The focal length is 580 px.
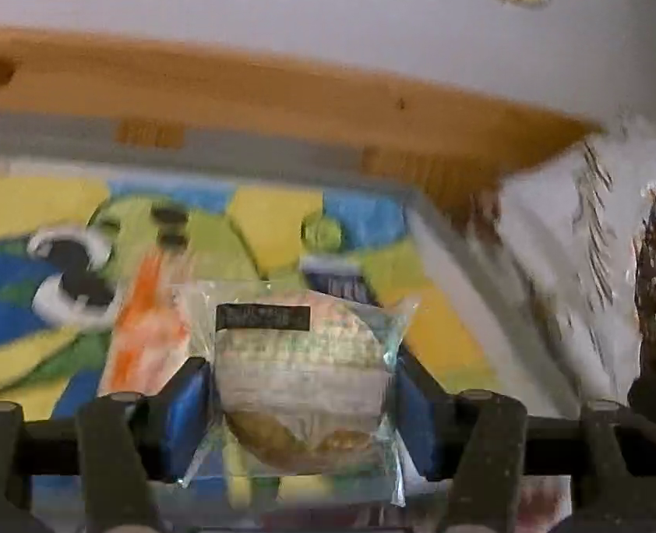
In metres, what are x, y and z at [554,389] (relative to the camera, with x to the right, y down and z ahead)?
(0.124, 0.068, 0.295)

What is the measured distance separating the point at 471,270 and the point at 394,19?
0.225m

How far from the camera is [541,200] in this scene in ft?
1.257

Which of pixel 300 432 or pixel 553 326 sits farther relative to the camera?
pixel 553 326

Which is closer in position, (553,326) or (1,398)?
(1,398)

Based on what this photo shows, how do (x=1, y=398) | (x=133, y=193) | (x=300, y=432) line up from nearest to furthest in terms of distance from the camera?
(x=300, y=432) < (x=1, y=398) < (x=133, y=193)

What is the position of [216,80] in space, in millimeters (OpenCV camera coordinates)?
(-74, -123, 366)

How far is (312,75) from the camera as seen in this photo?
0.384 m

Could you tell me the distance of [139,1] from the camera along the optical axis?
381 millimetres

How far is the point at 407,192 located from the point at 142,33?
237 millimetres

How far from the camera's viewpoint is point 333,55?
17.75 inches

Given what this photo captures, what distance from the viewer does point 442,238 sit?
0.413 m

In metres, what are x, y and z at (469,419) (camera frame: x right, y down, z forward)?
(0.026, 0.029, 0.103)

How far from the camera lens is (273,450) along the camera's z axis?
137 millimetres

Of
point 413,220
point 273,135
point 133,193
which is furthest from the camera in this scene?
point 413,220

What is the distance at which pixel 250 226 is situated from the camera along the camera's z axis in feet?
1.272

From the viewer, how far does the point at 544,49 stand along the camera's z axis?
1.664 ft

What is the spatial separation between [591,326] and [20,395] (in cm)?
31.3

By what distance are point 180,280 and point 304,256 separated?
4.56 inches

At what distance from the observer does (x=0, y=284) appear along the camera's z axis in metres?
0.277

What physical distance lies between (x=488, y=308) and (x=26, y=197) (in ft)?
0.998

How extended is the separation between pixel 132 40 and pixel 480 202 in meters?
0.276
